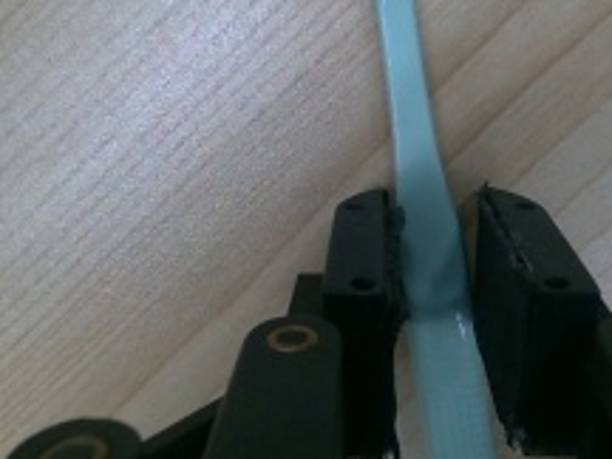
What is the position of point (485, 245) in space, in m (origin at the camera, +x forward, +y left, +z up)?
(0.085, -0.026, -0.002)

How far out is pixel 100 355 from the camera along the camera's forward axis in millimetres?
122

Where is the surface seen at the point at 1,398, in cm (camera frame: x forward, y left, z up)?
(12.7, 5.8, -3.3)

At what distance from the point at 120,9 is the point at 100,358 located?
0.064 metres

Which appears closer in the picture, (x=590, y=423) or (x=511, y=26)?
(x=590, y=423)

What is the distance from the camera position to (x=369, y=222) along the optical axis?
83 mm

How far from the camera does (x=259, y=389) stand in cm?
6.4

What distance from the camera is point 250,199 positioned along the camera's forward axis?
110 millimetres

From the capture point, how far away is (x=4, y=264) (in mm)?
118

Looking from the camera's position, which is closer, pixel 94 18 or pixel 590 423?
pixel 590 423

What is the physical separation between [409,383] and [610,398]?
39 millimetres

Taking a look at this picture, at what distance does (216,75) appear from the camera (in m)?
0.104

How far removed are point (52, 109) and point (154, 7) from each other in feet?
0.082

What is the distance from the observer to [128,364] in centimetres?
12.2

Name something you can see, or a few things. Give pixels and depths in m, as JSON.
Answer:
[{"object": "wooden table", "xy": [52, 80], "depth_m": 0.107}]

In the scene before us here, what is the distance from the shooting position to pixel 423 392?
0.318 ft

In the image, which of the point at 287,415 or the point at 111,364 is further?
the point at 111,364
